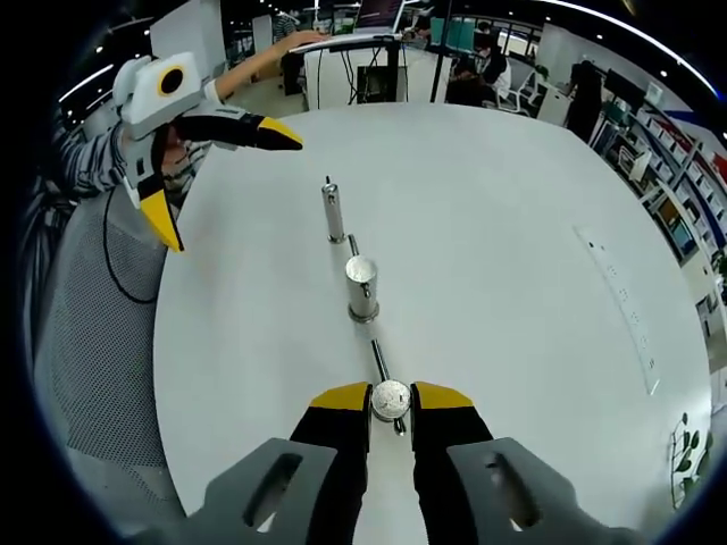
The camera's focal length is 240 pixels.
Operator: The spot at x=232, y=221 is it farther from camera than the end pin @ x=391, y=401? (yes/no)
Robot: Yes.
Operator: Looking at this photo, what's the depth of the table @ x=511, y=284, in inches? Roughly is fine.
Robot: Approximately 8 in.
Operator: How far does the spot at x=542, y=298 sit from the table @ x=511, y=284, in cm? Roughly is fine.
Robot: Approximately 4 cm.
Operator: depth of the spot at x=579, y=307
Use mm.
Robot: Approximately 203 mm.
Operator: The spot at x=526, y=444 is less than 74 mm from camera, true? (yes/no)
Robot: No.
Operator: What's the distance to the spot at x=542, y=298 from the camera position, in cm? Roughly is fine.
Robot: Approximately 21 cm.
